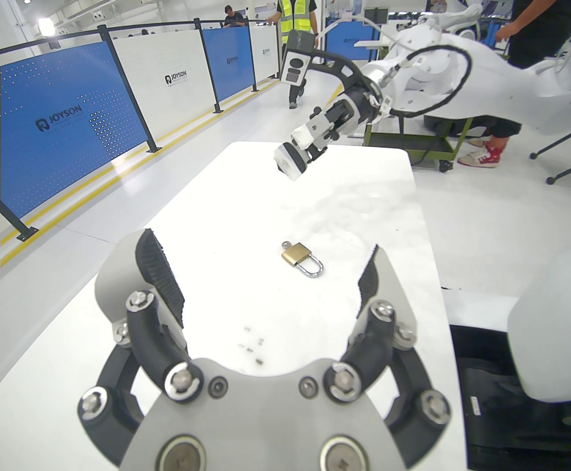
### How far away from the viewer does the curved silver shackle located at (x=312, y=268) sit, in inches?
14 in.

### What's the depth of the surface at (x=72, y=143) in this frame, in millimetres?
Maybe 1650 mm.

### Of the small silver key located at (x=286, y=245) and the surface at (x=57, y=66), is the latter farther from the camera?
yes

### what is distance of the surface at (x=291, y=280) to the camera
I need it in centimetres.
Depth: 35 cm.

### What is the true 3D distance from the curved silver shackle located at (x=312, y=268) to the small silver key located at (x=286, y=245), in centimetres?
Estimated: 7 cm.

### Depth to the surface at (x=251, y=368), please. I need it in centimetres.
I'd say 26 cm.

